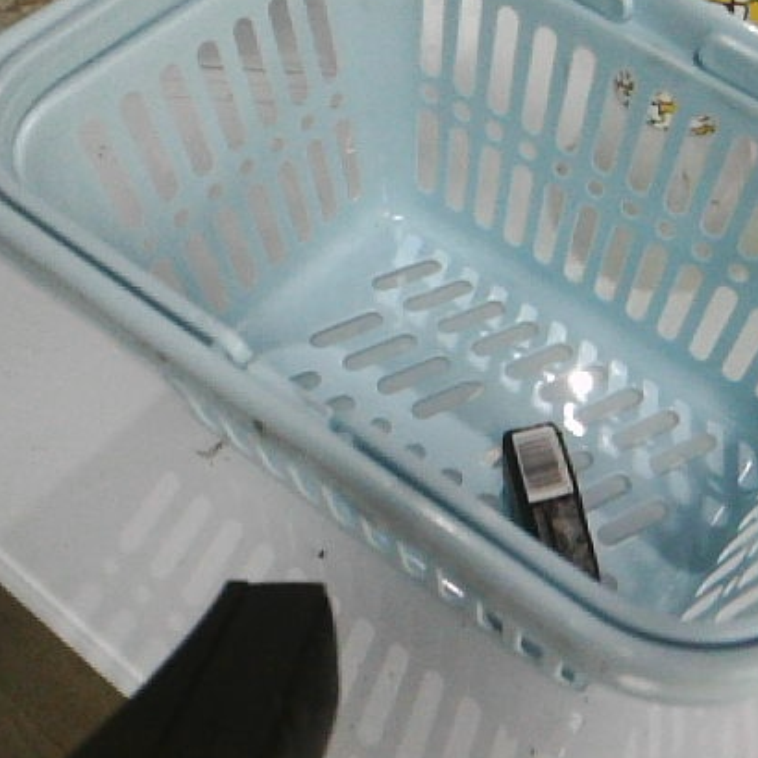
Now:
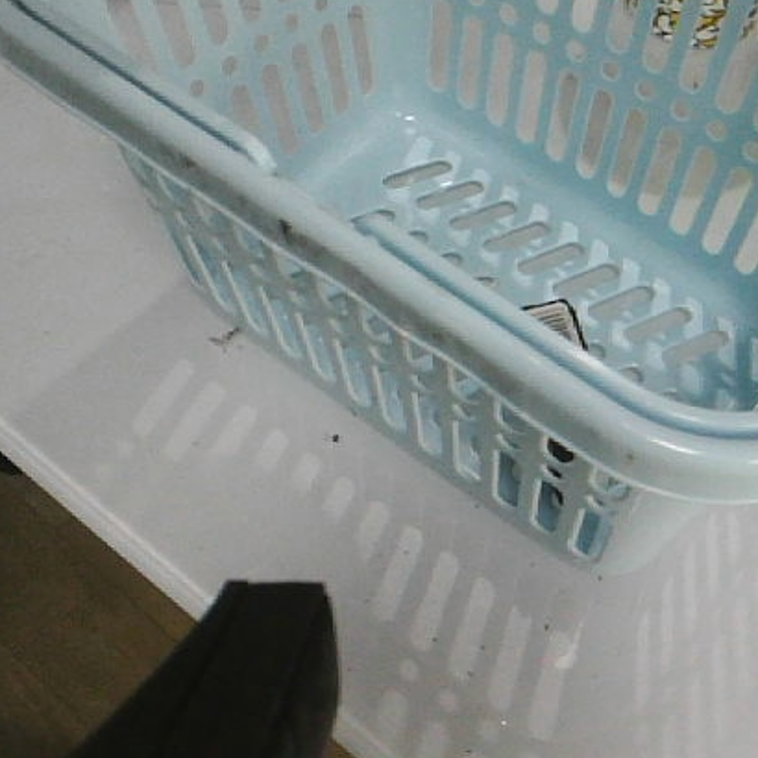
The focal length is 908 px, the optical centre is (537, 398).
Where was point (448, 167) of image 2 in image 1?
[437, 266]
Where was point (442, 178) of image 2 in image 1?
[431, 278]
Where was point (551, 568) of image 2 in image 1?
[538, 688]
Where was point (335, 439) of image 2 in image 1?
[321, 555]
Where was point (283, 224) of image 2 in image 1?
[256, 423]
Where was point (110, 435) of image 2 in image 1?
[97, 554]
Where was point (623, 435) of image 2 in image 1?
[594, 651]
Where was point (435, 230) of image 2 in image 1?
[423, 333]
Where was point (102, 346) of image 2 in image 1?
[90, 460]
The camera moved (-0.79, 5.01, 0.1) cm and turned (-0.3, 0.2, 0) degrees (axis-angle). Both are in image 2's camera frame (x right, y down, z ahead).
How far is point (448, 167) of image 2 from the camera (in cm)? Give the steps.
Same point in image 1: (437, 266)
Lens distortion: small
Without the rotation = (437, 266) rotated by (0.3, -0.2, 0) degrees = (434, 261)
Parallax in y = 261 - 167 = 94 px
Pixels from centre = 261 - 398 = -137 px
Depth = (focal length · move down - pixels from centre · move ahead) / parallax = (908 · 5.01 - (-137) · 0.1) / 94 = (4549.08 - (-13.7)) / 94 = 4562.78 / 94 = 48.5 cm
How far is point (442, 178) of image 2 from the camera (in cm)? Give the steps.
Same point in image 1: (431, 278)
Lens distortion: small
Without the rotation = (431, 278) rotated by (0.3, -0.2, 0) degrees = (428, 273)
Parallax in y = 273 - 178 = 95 px
Pixels from centre = 273 - 398 = -125 px
Depth = (focal length · move down - pixels from centre · move ahead) / parallax = (908 · 5.01 - (-125) · 0.1) / 95 = (4549.08 - (-12.5)) / 95 = 4561.58 / 95 = 48.0 cm
